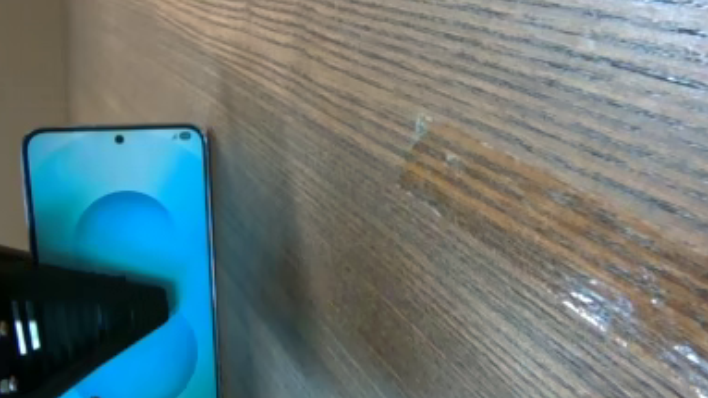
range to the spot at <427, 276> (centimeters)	12.6
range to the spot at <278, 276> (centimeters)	19.4
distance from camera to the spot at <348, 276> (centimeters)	15.5
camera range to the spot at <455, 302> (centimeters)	11.9
